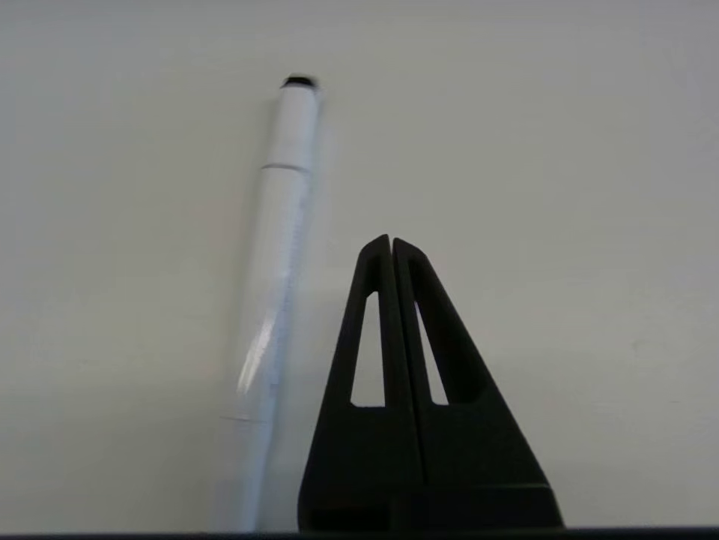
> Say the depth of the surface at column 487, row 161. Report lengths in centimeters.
19.3
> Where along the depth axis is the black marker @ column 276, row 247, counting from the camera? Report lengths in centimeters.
17.5
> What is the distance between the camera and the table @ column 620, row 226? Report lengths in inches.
7.4
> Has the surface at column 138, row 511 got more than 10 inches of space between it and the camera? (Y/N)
N
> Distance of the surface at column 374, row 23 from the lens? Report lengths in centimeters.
21.2
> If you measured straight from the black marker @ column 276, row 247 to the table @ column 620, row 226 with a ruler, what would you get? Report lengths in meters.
0.132
